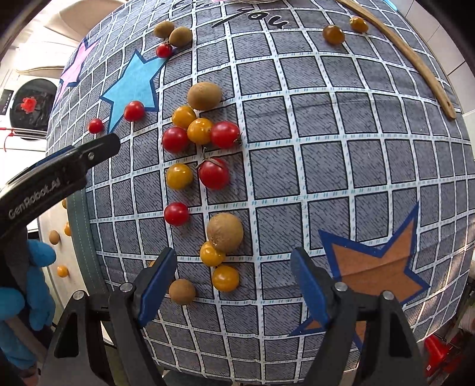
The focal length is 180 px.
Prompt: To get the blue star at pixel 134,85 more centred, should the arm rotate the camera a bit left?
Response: yes

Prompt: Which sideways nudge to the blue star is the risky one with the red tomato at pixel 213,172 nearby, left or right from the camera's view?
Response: right

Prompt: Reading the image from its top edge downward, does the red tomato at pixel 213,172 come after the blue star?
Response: yes

